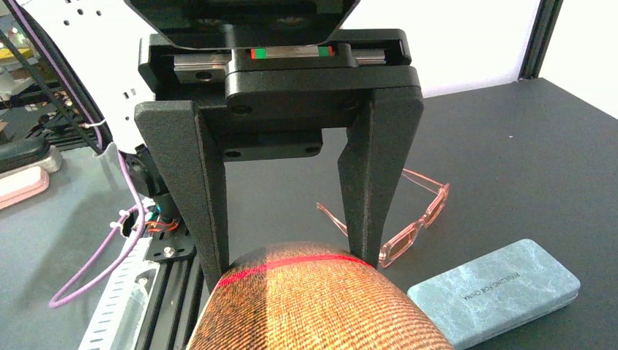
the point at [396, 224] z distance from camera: 17.3 in
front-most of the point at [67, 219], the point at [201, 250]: The point at [201, 250]
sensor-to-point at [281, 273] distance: 4.1 in
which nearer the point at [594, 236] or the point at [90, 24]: The point at [90, 24]
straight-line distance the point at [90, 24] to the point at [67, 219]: 14.8 in
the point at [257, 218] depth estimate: 19.2 in
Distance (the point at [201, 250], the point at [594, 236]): 18.5 in
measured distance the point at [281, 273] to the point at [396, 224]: 14.3 in
